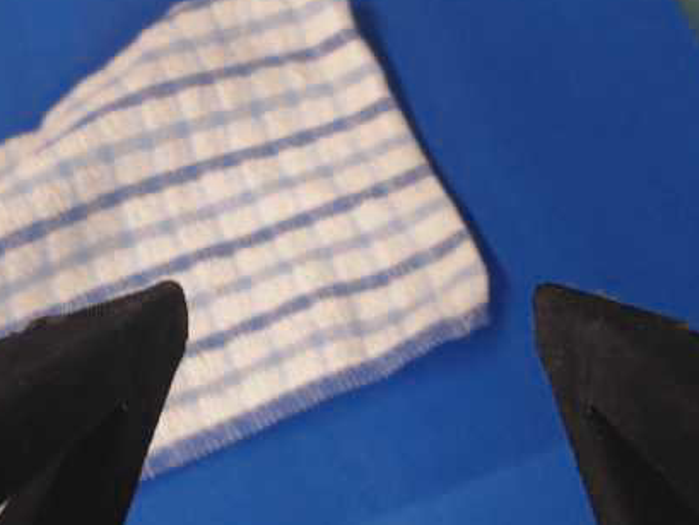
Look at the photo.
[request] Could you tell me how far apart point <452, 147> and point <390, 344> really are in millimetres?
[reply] 71
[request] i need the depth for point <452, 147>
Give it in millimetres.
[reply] 349
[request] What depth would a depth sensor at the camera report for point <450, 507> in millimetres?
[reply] 297
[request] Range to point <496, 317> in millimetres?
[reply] 323
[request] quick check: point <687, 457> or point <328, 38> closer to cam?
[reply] point <687, 457>
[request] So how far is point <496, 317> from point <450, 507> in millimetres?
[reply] 58
